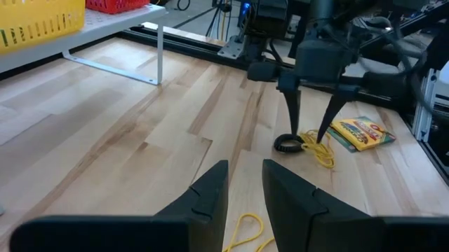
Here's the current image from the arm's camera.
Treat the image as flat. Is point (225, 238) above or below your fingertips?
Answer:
below
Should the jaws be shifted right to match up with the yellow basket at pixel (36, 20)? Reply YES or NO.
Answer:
NO
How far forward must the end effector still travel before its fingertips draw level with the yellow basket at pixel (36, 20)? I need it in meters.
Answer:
0.105 m
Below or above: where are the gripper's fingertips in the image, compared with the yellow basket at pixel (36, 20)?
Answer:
below
